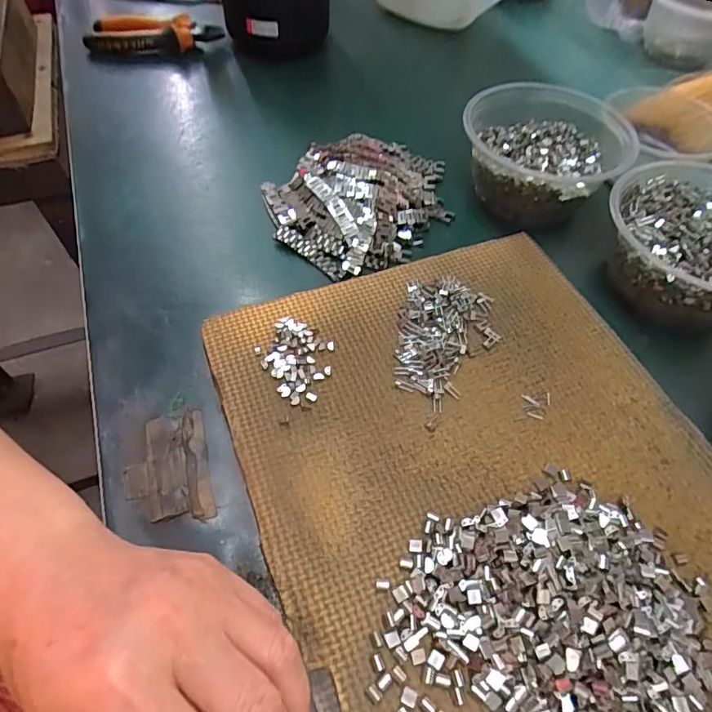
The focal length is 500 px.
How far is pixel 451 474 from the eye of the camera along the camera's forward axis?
285 millimetres

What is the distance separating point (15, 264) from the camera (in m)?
1.382

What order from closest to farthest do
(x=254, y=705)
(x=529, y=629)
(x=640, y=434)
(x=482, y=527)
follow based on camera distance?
(x=254, y=705), (x=529, y=629), (x=482, y=527), (x=640, y=434)

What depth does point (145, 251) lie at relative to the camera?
15.37 inches

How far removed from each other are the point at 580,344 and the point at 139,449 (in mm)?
291

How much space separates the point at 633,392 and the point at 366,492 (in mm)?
186

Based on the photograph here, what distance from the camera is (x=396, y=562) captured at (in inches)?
9.97

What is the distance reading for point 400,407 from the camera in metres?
0.308

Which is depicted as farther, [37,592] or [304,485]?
[304,485]

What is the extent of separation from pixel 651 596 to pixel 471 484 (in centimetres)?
9.7

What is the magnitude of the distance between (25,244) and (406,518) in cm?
150.6

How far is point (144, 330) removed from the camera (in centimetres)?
34.5

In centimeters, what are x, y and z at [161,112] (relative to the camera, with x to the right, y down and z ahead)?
(-19.2, -24.1, 49.4)

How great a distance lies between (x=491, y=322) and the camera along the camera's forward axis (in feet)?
1.136

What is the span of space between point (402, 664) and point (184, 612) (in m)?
0.106

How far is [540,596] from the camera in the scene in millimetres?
232

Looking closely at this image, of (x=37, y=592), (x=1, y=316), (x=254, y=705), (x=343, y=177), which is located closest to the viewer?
(x=254, y=705)

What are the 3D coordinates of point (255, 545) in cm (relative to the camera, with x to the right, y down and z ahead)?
(-5.3, 10.0, 26.5)

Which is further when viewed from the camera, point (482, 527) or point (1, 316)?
point (1, 316)

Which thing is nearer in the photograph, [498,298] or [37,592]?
[37,592]

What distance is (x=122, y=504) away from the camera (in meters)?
0.275

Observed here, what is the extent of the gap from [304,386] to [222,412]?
52mm

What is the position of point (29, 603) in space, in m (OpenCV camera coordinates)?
(-0.125, 0.095, 0.192)
